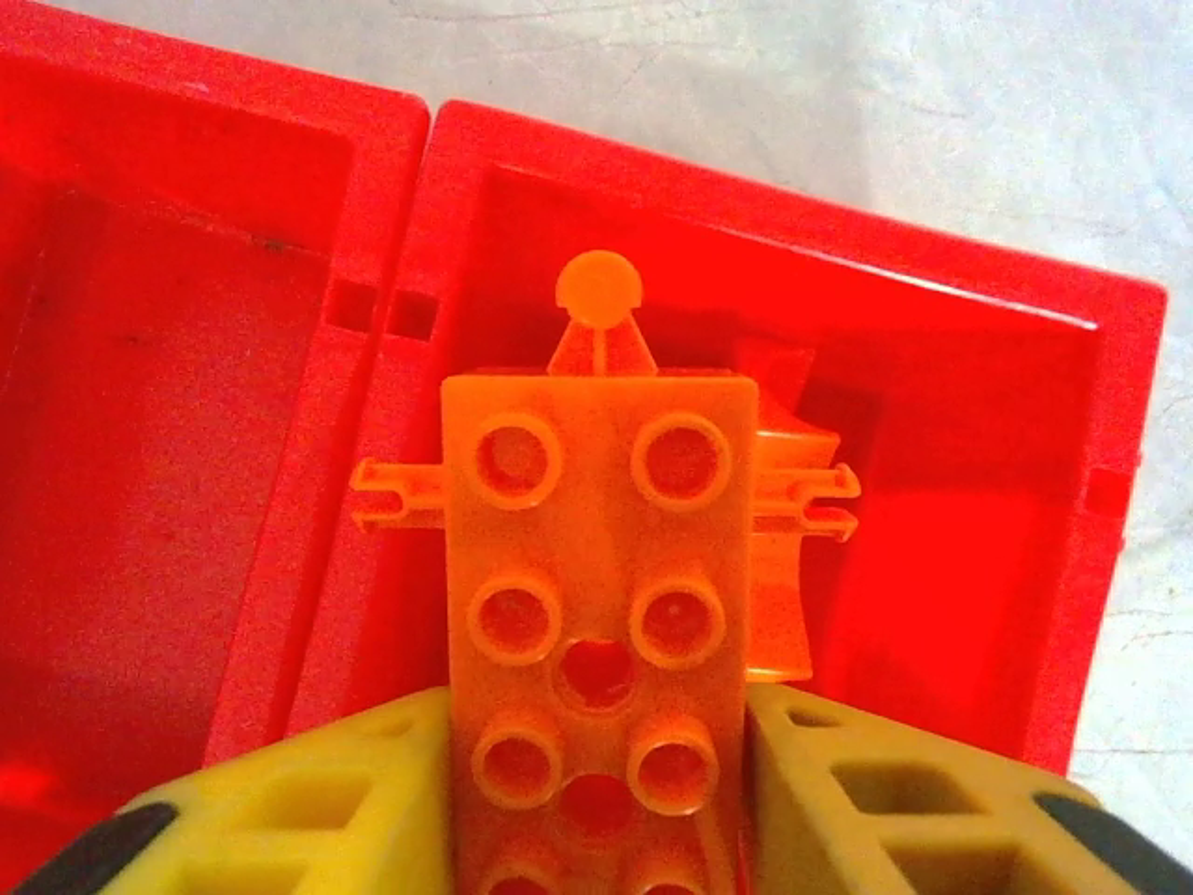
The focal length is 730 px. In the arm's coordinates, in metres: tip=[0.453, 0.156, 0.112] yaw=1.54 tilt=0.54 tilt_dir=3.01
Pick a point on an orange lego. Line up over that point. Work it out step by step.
Orange lego: at (597, 560)
Spot straight below the gripper: (599, 726)
Error right in the image ~ -0.002 m
Error up in the image ~ 0.022 m
Image right, in the arm's axes = (cos(yaw), sin(yaw)) = (cos(1.54), sin(1.54)) = (0.031, 1.000)
Image up, in the arm's axes = (-sin(yaw), cos(yaw)) = (-1.000, 0.031)
Move = error right * image right + error up * image up = -0.002 * (0.031, 1.000) + 0.022 * (-1.000, 0.031) = (-0.022, -0.001) m
Target = tip + move = (0.453, 0.156) + (-0.022, -0.001) = (0.431, 0.155) m
Distance to move = sqrt((-0.022)**2 + (-0.001)**2) = 0.022 m
Lined up already (within 0.02 m)? 0.022 >= 0.02, so no
